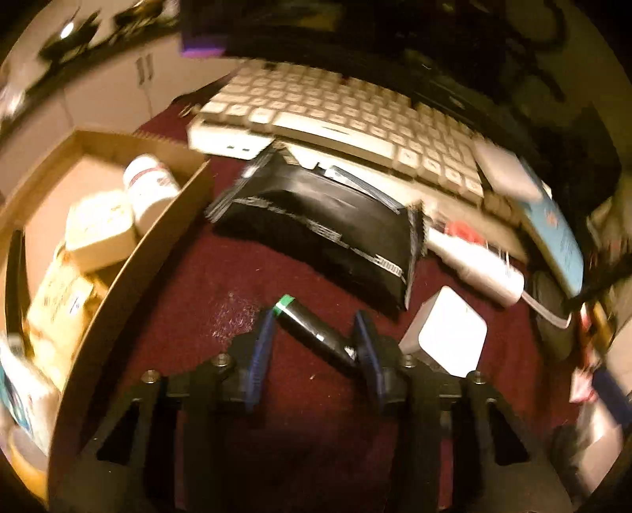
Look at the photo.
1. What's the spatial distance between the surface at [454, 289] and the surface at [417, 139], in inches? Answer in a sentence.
A string stretched from the surface at [454, 289] to the surface at [417, 139] would measure 5.7 inches.
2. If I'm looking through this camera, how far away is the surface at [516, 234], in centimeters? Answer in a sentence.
Looking through the camera, the surface at [516, 234] is about 20.1 centimeters away.
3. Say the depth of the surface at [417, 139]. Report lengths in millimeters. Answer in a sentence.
The camera sees the surface at [417, 139] at a depth of 201 millimeters.
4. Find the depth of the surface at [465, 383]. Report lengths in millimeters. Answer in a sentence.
The estimated depth of the surface at [465, 383] from the camera is 68 millimeters.
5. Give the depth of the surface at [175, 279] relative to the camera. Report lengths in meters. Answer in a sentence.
Measured from the camera, the surface at [175, 279] is 0.128 meters away.
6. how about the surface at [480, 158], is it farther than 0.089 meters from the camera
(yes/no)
yes
